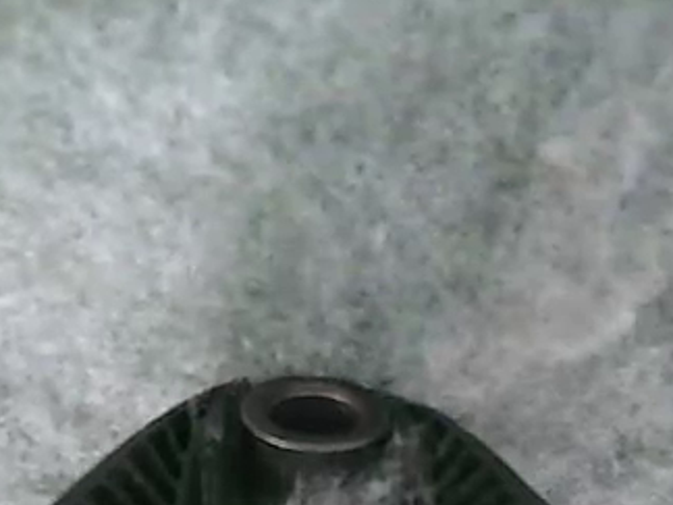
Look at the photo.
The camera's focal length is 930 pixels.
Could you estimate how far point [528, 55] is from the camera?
around 10.4cm
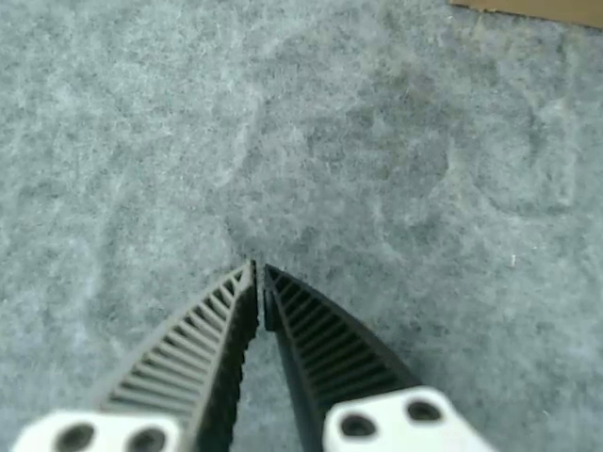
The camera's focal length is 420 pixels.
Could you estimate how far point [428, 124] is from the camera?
around 14.5cm
